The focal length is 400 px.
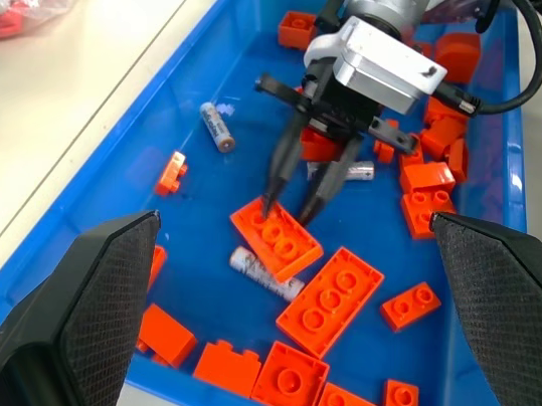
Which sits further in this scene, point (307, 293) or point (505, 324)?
point (307, 293)

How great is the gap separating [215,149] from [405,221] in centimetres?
14.5

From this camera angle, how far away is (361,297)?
0.226m

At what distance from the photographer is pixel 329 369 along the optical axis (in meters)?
0.202

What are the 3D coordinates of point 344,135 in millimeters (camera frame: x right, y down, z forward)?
(48, -44, 260)

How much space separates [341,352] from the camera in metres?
0.217

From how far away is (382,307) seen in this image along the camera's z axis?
0.733 feet

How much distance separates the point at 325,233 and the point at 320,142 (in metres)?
0.067

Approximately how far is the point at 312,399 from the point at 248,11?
1.068 feet

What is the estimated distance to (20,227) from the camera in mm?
271

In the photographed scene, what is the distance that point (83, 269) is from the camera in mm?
67

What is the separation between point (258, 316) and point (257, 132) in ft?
0.472

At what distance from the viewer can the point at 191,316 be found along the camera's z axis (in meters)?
0.231

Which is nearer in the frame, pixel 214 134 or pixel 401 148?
pixel 401 148

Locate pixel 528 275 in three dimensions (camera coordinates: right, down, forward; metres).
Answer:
(0.044, 0.013, 0.069)

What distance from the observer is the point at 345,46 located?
18.7cm

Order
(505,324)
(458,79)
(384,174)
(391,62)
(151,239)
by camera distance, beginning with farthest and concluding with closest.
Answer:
1. (458,79)
2. (384,174)
3. (391,62)
4. (151,239)
5. (505,324)

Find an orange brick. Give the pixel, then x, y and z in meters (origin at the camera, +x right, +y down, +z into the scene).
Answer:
(277, 236), at (0.003, 0.021, 0.243)
